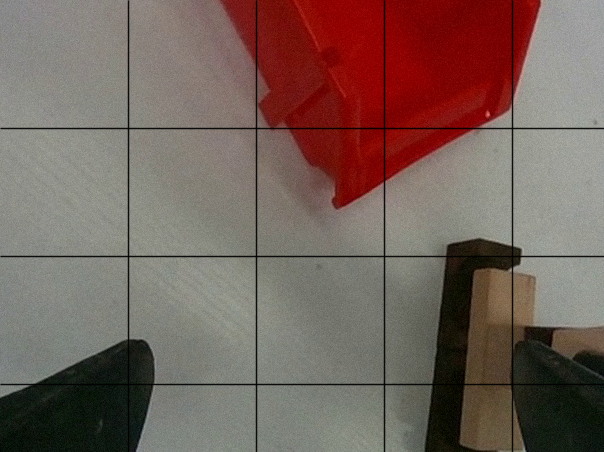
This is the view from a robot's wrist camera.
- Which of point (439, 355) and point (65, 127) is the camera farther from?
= point (439, 355)
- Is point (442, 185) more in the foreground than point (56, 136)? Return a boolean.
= False
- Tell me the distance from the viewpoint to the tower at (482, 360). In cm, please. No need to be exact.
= 29
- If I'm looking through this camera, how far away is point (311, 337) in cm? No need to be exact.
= 30
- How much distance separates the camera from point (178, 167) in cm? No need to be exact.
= 29
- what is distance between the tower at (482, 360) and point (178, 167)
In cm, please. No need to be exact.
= 17
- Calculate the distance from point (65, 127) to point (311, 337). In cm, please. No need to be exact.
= 15
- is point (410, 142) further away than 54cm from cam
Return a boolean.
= False
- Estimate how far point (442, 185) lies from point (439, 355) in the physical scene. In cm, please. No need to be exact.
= 10
